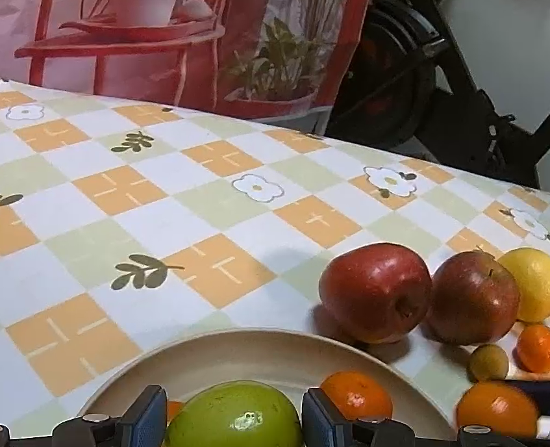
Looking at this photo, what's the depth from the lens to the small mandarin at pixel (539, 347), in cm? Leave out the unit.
30.1

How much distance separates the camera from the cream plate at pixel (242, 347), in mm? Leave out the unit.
240

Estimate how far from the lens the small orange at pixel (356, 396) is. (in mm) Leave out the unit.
213

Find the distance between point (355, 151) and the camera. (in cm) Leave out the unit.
53.3

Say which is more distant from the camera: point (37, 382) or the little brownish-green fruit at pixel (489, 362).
little brownish-green fruit at pixel (489, 362)

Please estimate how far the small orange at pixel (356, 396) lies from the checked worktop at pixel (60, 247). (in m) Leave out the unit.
0.206

